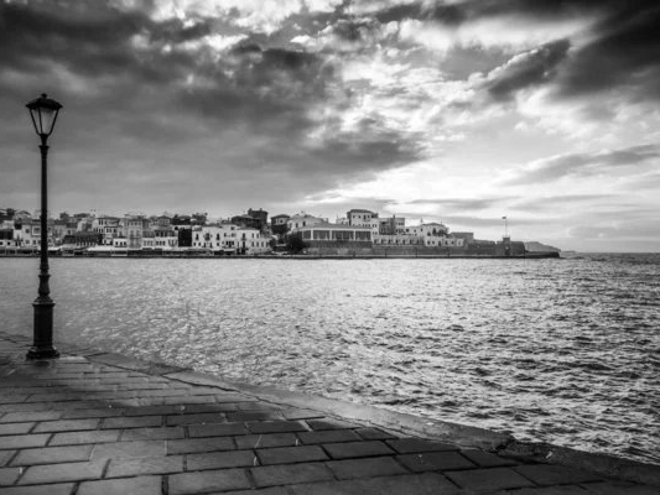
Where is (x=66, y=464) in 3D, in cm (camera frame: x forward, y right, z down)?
(352, -202, 167)

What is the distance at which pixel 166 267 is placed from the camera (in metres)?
77.3

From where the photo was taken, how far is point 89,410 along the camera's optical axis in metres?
4.85

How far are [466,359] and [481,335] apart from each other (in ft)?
13.9

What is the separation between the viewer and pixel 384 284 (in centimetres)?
4272

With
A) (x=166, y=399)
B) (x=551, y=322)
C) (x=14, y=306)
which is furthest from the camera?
(x=14, y=306)

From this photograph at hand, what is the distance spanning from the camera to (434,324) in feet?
61.6

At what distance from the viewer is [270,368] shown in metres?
11.1

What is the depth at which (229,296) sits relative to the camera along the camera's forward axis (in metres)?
29.9

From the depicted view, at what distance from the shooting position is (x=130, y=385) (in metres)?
5.89

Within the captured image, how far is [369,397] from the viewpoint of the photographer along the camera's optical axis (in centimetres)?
880

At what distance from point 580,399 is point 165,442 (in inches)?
330

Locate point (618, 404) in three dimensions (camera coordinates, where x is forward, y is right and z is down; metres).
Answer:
(8.85, 5.69, 3.10)

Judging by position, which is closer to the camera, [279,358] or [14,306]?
[279,358]

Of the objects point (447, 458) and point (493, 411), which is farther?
point (493, 411)

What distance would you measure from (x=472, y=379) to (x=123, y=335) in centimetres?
1160

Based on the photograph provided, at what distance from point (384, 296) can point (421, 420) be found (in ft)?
86.5

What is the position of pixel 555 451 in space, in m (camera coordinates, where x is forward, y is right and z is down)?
(3.88, 1.95, 1.76)

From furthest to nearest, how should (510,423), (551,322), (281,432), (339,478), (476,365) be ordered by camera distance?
1. (551,322)
2. (476,365)
3. (510,423)
4. (281,432)
5. (339,478)

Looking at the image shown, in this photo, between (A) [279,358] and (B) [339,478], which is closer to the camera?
(B) [339,478]

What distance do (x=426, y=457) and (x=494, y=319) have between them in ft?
60.0

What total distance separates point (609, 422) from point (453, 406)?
2640 mm

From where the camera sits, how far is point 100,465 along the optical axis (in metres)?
3.50
